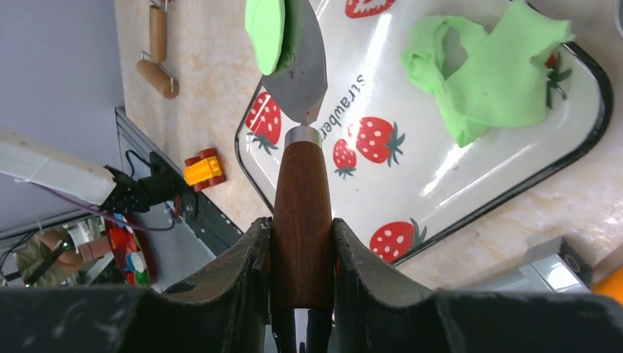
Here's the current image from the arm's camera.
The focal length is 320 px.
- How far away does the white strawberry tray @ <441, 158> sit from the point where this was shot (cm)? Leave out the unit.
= 28.0
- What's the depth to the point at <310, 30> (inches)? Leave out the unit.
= 7.0
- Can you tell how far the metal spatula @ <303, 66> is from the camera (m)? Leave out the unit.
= 0.190
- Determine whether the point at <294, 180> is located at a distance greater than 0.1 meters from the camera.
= Yes
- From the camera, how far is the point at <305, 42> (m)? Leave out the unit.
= 0.183
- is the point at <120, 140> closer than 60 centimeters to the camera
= No
